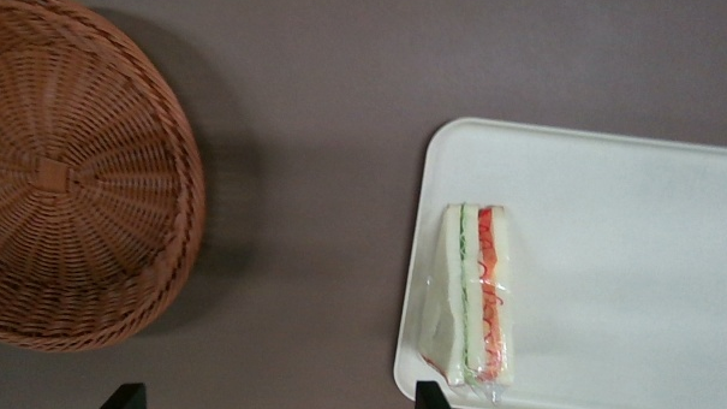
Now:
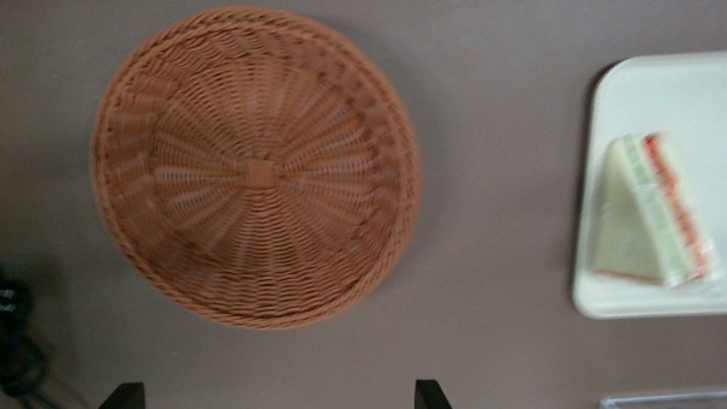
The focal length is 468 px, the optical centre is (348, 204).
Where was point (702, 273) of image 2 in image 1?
[487, 374]
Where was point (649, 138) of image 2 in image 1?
[483, 211]
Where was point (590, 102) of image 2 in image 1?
[424, 159]
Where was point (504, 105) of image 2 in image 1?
[330, 146]
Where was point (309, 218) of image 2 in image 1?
[104, 233]
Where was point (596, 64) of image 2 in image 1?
[434, 118]
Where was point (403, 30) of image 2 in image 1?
[226, 47]
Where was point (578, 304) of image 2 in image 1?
[396, 381]
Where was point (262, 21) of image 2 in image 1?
[44, 5]
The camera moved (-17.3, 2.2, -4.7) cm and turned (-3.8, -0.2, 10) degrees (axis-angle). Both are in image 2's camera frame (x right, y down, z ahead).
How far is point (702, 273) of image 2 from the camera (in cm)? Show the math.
Same point in image 1: (487, 374)
Lens distortion: small
With the camera's turn undone = (487, 374) rotated by (3.8, 0.2, -10) degrees = (510, 314)
Disparity in x = 510 − 702 = -192 px
Pixels from centre = 510 − 348 = 162 px
Depth = (focal length × move right − pixels from centre × move ahead) / disparity = (468 × (-17.3) − 162 × (-4.7)) / (-192) = (-8096.4 − (-761.4)) / (-192) = -7335 / (-192) = 38.2 cm
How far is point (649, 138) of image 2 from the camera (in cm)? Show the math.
Same point in image 1: (483, 211)
Lens distortion: small
With the camera's turn undone = (483, 211) rotated by (3.8, 0.2, -10) degrees = (482, 156)
Disparity in x = 482 − 649 = -167 px
Pixels from centre = 482 − 348 = 134 px
Depth = (focal length × move right − pixels from centre × move ahead) / disparity = (468 × (-17.3) − 134 × (-4.7)) / (-167) = (-8096.4 − (-629.8)) / (-167) = -7466.6 / (-167) = 44.7 cm
